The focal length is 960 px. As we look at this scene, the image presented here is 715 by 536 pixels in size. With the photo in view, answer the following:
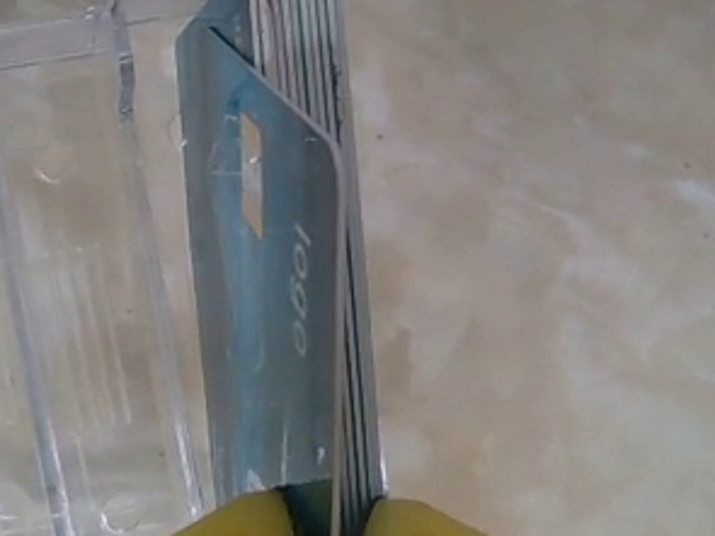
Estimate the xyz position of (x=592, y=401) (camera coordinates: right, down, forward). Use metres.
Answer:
(0.054, 0.030, 0.225)

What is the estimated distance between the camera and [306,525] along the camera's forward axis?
0.282ft

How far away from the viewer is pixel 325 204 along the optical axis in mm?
92

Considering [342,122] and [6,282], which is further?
[6,282]

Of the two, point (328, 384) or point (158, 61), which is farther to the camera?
point (158, 61)

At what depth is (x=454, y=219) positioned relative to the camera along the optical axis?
0.217m

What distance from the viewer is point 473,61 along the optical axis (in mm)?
215

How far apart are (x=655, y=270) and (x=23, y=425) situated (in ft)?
0.483

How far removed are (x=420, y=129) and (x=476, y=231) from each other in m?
0.026

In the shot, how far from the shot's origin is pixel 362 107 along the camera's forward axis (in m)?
0.213

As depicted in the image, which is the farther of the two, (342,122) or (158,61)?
(158,61)

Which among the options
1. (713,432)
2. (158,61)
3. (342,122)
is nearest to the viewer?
(342,122)

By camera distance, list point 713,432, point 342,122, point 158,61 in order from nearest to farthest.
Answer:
1. point 342,122
2. point 158,61
3. point 713,432

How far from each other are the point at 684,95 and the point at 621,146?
0.76 inches

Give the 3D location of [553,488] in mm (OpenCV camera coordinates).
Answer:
(45, 50, 226)

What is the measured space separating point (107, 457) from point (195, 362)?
1.10 inches

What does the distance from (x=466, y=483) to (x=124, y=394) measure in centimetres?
8.0

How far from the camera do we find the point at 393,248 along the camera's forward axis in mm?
216

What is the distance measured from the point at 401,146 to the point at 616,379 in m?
0.074

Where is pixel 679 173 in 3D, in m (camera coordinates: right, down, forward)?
(0.075, -0.022, 0.223)

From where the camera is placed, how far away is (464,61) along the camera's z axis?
0.215 m

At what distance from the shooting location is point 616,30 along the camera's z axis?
0.716 ft

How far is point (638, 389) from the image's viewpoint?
0.226m
